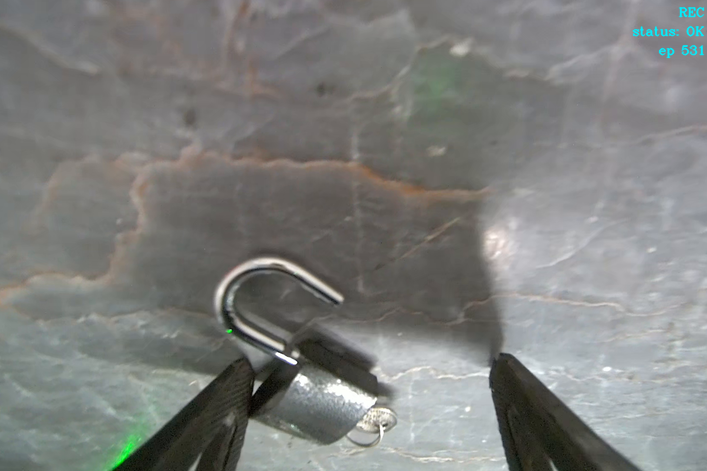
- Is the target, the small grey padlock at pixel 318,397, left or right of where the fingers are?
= left
